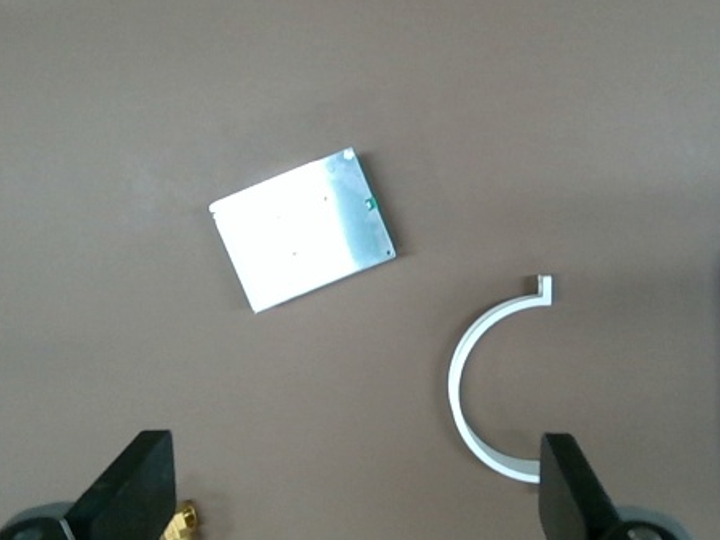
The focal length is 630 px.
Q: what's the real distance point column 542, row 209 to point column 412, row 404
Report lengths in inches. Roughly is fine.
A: 8
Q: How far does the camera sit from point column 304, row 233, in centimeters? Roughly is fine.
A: 52
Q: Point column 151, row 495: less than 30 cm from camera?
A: yes
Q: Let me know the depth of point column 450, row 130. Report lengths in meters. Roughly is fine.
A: 0.54
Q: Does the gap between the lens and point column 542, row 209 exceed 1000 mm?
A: no
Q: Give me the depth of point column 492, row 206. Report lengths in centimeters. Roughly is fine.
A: 55
